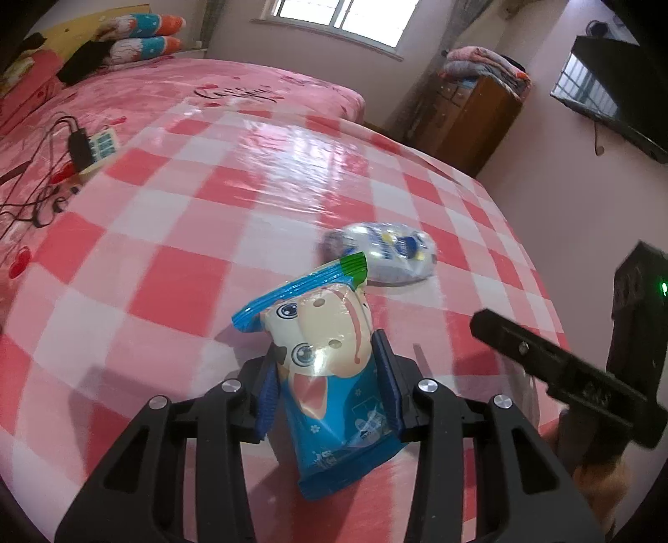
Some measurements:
Can you tell how far the spot at (225,159) is from the camera, in m?
0.231 meters

How far do you reckon the spot at (370,178) is from the spot at (415,159), in m?
0.154 meters

In this picture, how far from the camera is the spot at (370,178), in m?
0.293 meters

how much farther is the spot at (429,291) compared to the spot at (377,439)
Give it in m.
0.114 meters

Determine whether the spot at (314,434) or the spot at (415,159) is closer to the camera.
the spot at (314,434)

